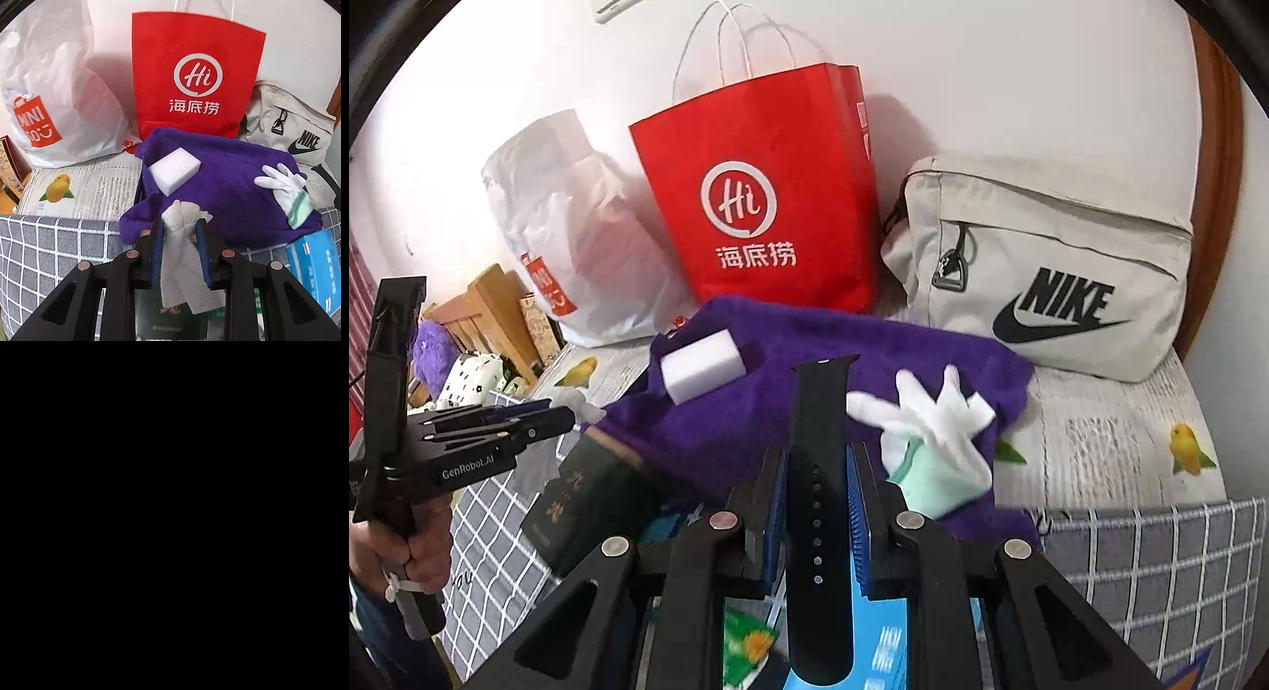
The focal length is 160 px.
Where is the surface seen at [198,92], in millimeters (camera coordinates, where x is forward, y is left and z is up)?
(268, -48, 144)

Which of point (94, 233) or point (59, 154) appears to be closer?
point (94, 233)

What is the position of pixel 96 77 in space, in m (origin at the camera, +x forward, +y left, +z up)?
(0.214, 0.123, 0.155)

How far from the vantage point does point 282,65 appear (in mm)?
309

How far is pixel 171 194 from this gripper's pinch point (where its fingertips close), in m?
0.134

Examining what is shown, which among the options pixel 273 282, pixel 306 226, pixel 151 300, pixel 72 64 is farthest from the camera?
pixel 306 226

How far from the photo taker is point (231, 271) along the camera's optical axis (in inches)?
2.32

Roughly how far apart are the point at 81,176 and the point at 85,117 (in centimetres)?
12.1

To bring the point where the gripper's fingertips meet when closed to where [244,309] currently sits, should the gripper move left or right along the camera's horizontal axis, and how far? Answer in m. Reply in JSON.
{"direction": "right", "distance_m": 0.019}

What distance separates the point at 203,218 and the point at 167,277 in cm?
5.3

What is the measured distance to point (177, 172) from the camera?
0.836ft

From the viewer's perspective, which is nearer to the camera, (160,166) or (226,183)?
(160,166)

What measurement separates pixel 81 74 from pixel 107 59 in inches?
6.89

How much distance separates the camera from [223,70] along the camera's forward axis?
0.762 feet

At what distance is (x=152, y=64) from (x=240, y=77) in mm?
157

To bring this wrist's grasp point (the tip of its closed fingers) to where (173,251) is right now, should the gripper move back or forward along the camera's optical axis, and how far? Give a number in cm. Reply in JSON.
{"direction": "back", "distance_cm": 1.9}

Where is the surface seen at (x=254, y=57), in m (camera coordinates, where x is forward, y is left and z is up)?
(0.206, -0.145, 0.208)

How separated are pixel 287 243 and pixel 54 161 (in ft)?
1.544

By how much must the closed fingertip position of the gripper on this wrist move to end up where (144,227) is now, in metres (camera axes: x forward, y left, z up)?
(0.044, 0.037, -0.020)

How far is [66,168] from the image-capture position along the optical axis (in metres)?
0.290

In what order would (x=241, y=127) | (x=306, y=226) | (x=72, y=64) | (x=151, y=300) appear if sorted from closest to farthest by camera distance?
(x=151, y=300), (x=72, y=64), (x=306, y=226), (x=241, y=127)

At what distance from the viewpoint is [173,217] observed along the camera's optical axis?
0.118 metres

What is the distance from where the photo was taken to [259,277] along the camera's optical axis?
0.185ft

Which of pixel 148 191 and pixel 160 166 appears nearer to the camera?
pixel 148 191

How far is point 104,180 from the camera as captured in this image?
28.0cm

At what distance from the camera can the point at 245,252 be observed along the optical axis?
0.658 feet

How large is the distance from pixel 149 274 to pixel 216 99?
0.979ft
